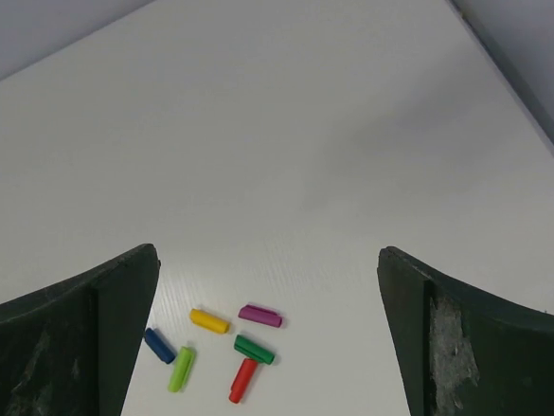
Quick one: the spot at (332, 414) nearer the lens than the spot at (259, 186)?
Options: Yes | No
Yes
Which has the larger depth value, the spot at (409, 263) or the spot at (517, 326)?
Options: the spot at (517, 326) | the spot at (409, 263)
the spot at (409, 263)
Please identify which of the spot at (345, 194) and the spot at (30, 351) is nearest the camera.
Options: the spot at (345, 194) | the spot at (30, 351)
the spot at (30, 351)
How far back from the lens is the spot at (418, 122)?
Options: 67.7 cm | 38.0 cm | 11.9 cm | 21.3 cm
38.0 cm
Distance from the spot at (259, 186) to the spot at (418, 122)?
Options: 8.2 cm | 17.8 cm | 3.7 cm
17.8 cm
